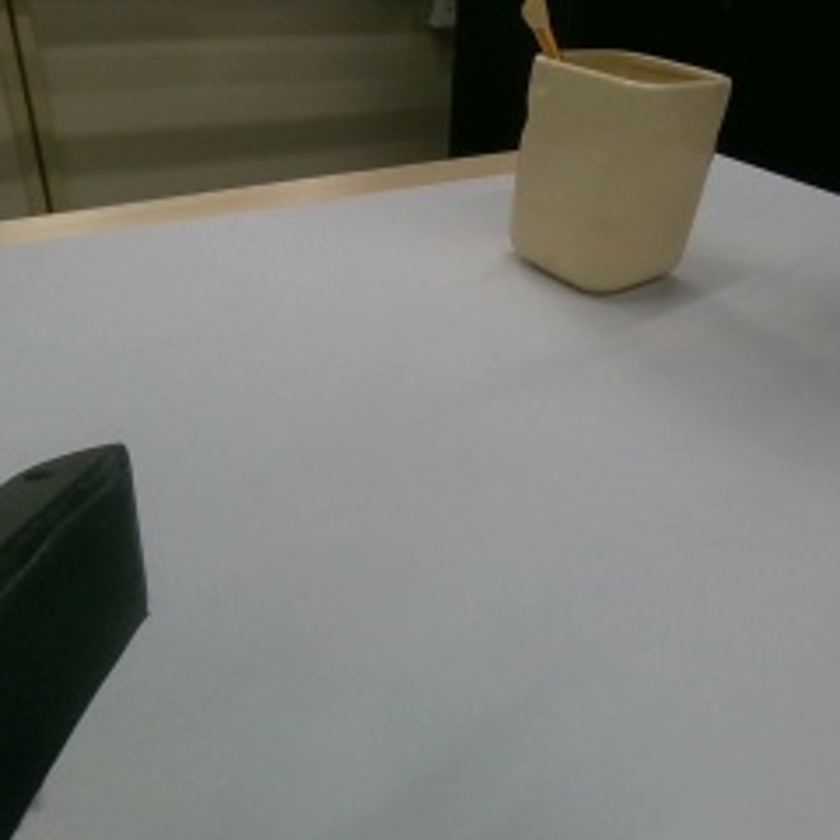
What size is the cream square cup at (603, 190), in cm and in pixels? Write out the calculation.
True size ≈ 14.0 cm
Edges: (579, 289), (638, 55)
Size in pixels = sqrt((638 - 579)^2 + (289 - 55)^2) = 241 px
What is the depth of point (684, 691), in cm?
20.7
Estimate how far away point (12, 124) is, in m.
1.320
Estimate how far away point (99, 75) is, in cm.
137.6
